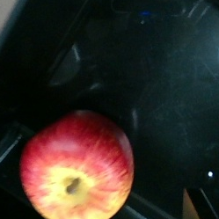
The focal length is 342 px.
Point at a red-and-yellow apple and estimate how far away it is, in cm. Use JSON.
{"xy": [76, 170], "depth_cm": 20.3}
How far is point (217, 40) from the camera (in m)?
0.24
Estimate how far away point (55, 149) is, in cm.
20.3
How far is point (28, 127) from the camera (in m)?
0.28
